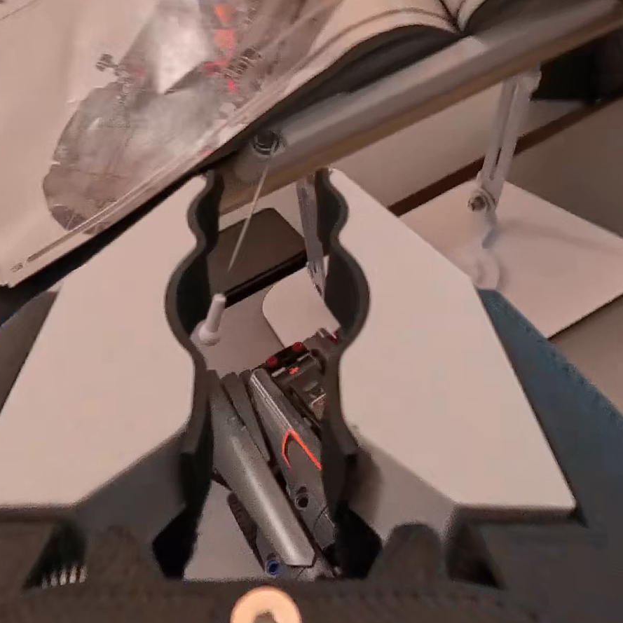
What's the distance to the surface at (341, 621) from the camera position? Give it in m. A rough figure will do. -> 0.05 metres
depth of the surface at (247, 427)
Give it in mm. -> 280 millimetres
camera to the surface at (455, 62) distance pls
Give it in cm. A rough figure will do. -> 25 centimetres
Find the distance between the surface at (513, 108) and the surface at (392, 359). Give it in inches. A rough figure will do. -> 12 inches
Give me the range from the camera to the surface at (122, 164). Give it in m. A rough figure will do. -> 0.23 metres
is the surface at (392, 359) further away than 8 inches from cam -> no
